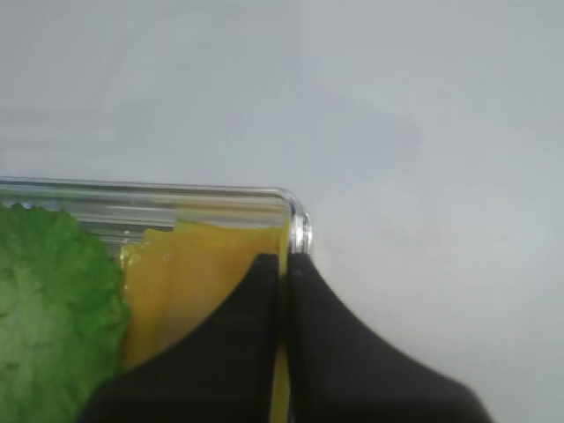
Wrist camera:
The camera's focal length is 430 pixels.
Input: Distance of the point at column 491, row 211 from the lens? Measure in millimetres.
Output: Approx. 194 mm.
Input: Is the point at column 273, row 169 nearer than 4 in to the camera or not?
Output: No.
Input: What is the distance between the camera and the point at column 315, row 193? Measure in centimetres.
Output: Approx. 21.3 cm.
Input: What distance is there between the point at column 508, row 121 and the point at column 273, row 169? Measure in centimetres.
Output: Approx. 11.3 cm.
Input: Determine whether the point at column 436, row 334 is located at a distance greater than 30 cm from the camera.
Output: No.
